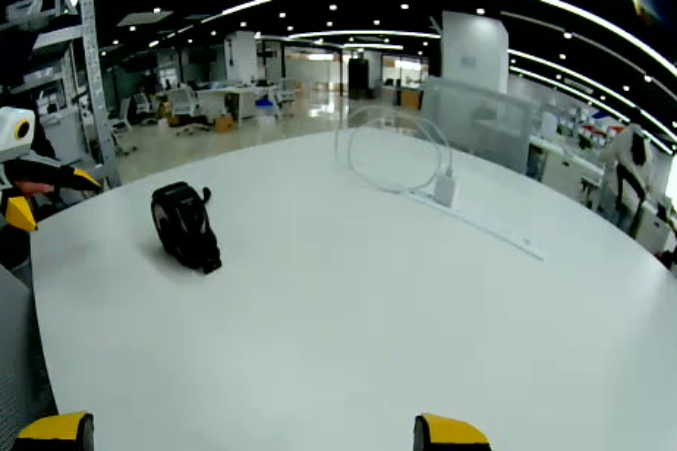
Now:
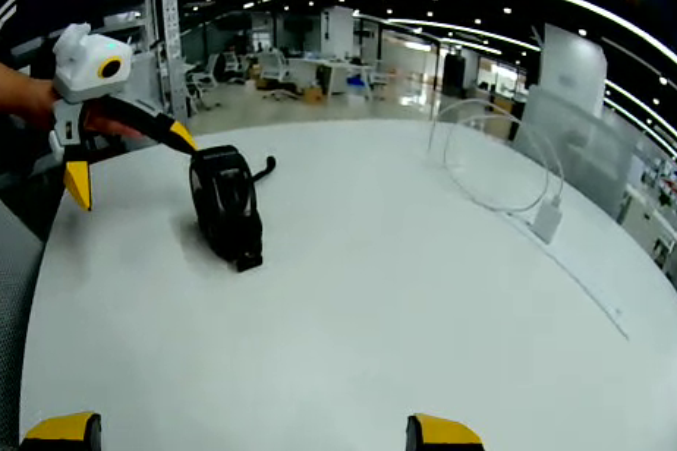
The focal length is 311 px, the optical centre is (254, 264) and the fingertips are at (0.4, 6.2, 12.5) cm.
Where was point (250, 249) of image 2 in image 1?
[211, 255]
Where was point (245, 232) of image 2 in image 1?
[205, 244]
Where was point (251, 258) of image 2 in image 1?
[213, 262]
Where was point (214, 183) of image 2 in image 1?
[177, 211]
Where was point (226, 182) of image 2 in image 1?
[186, 208]
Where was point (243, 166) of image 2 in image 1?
[195, 195]
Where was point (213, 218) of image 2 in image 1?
[178, 239]
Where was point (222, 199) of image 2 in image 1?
[185, 222]
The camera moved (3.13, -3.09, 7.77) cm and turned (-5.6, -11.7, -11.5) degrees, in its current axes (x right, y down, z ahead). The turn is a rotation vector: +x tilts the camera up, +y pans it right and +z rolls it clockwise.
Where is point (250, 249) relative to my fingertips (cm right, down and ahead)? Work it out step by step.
In image 1: (211, 255)
Lens distortion: small
Corrected for the turn = (211, 255) rotated by (5.6, 11.7, 11.5) degrees = (280, 223)
Parallax in x = 280 - 250 = 30 px
Pixels from centre = 280 - 254 = 26 px
Depth = (focal length · move right - pixels from centre · move ahead) / parallax = (311 · 3.13 - 26 · 7.77) / 30 = (973.43 - 202.02) / 30 = 771.41 / 30 = 25.7 cm
Right of the camera = (x - centre x) · depth / focal length = (250 - 254) · 25.7 / 311 = -0.3 cm
Down from the camera = (y - centre y) · depth / focal length = (249 - 264) · 25.7 / 311 = -1.2 cm
From the fingertips = (right, down, depth) - fingertips = (-0.3, -1.2, 25.7) - (0.4, 6.2, 12.5) = (-0.7, -7.4, 13.2) cm
Between the fingers? no
